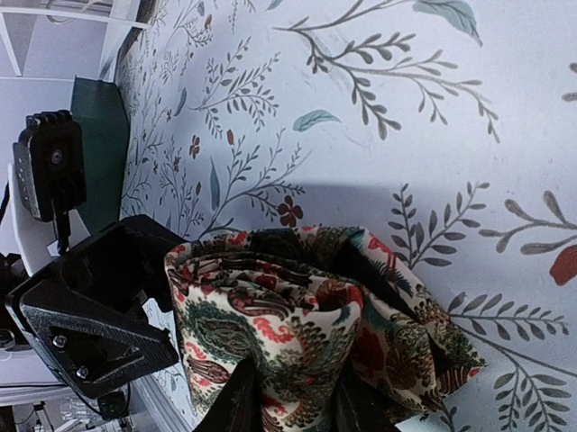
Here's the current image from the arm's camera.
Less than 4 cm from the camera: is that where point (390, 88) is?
no
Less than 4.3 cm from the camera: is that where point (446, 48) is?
no
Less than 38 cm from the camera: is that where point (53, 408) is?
no
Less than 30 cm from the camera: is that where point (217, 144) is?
yes
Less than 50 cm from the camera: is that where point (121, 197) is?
yes
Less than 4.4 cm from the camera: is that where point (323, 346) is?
no
